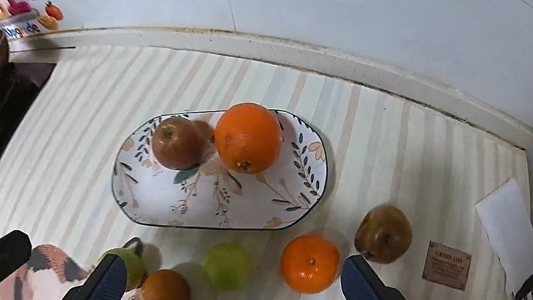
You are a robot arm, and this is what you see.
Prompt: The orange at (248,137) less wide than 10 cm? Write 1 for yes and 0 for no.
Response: 1

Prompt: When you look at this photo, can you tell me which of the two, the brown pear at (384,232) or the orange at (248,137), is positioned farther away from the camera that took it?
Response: The orange

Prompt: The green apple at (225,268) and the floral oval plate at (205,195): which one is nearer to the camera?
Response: The green apple

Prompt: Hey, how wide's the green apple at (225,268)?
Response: Approx. 0.049 m

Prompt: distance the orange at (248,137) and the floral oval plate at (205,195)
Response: Approx. 0.101 m

